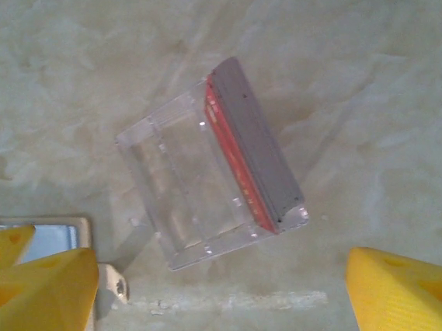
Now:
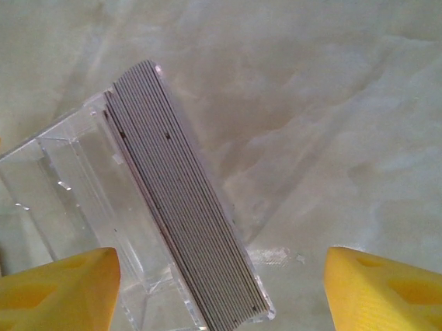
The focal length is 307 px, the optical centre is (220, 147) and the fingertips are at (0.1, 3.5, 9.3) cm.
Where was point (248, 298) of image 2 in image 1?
[293, 192]
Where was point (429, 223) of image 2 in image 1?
[421, 185]
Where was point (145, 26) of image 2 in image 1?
[210, 54]
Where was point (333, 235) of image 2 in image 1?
[349, 198]
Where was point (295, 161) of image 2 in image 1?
[317, 142]
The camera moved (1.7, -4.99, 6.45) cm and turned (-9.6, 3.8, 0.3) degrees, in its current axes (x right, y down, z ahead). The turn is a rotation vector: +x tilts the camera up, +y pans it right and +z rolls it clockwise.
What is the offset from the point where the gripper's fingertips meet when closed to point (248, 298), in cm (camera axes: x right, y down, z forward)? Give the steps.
Match in image 1: (293, 192)
Lens distortion: small
Corrected for the turn = (293, 192) rotated by (9.6, -3.8, -0.3) degrees = (271, 140)
Parallax in y = 140 - 298 = -158 px
Pixels from centre = 140 - 147 = -7 px
Depth = (focal length × move down - pixels from centre × move ahead) / parallax = (307 × (-4.99) - (-7) × 6.45) / (-158) = (-1531.93 - (-45.15)) / (-158) = -1486.78 / (-158) = 9.4 cm
Right of the camera = (x - centre x) × depth / focal length = (248 - 220) × 9.4 / 307 = 0.9 cm
Down from the camera = (y - centre y) × depth / focal length = (298 - 147) × 9.4 / 307 = 4.6 cm
From the fingertips = (right, down, depth) - fingertips = (0.9, 4.6, 9.4) - (0.1, 3.5, 9.3) = (0.8, 1.1, 0.1) cm
Between the fingers? maybe
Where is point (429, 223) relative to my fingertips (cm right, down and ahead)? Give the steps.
Match in image 1: (421, 185)
Lens distortion: small
Corrected for the turn = (421, 185) rotated by (9.6, -3.8, -0.3) degrees = (392, 132)
Parallax in y = 132 - 223 = -91 px
Pixels from centre = 132 - 147 = -15 px
Depth = (focal length × move down - pixels from centre × move ahead) / parallax = (307 × (-4.99) - (-15) × 6.45) / (-91) = (-1531.93 - (-96.75)) / (-91) = -1435.18 / (-91) = 15.8 cm
Right of the camera ≈ 11.0 cm
Down from the camera ≈ 3.9 cm
From the fingertips = (right, down, depth) - fingertips = (11.0, 3.9, 15.8) - (0.1, 3.5, 9.3) = (10.9, 0.4, 6.5) cm
Between the fingers? no
